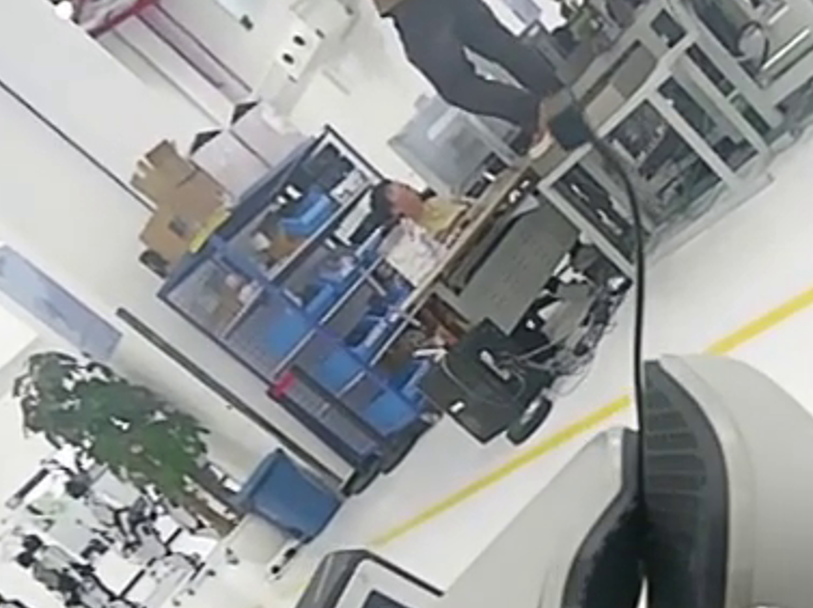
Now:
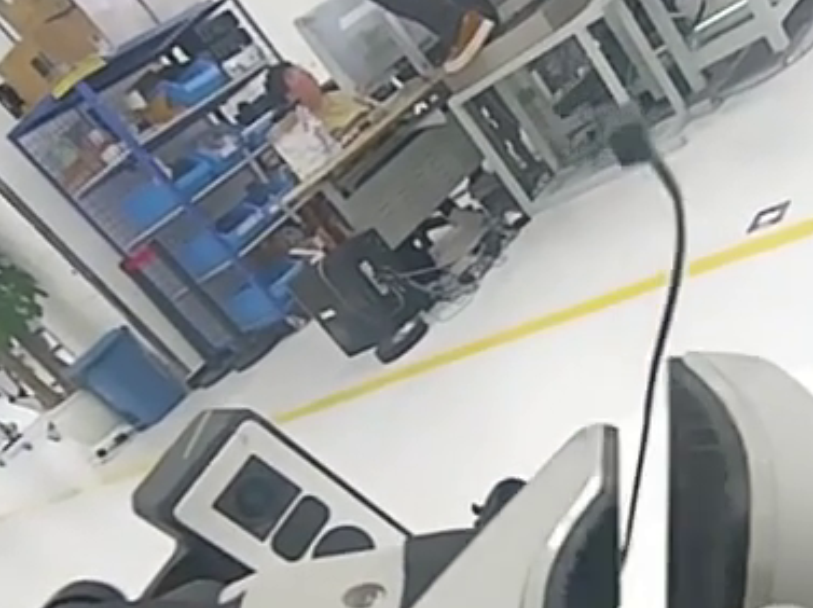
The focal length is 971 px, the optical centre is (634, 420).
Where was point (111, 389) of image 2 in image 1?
[275, 508]
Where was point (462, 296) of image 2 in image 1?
[579, 368]
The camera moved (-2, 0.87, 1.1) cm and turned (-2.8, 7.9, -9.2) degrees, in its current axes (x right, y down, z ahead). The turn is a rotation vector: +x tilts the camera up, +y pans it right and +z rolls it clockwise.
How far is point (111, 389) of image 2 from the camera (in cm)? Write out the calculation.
Match in image 1: (275, 508)
Lens distortion: small
Without the rotation = (275, 508) rotated by (2.8, -7.9, 9.2) degrees = (109, 391)
Parallax in x = 109 - 111 = -2 px, too small to triangulate
Estimated depth ≈ 470.4 cm
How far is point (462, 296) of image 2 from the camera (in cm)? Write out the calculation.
Match in image 1: (579, 368)
Lens distortion: small
Without the rotation = (579, 368) rotated by (2.8, -7.9, 9.2) degrees = (456, 300)
Parallax in x = 456 - 462 = -6 px, too small to triangulate
Estimated depth ≈ 405.3 cm
